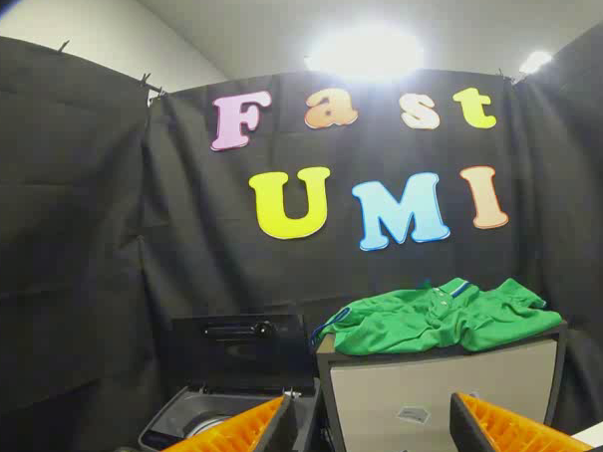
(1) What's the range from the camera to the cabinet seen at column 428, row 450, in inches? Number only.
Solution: 15.8
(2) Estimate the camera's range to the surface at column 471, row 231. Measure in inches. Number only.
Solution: 47.1
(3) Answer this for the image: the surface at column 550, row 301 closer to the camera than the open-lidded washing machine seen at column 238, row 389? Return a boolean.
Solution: false
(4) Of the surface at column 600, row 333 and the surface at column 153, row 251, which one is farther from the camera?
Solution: surface at column 153, row 251
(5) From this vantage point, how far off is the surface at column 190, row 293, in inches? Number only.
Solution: 48.9
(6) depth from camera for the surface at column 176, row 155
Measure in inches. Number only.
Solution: 53.2
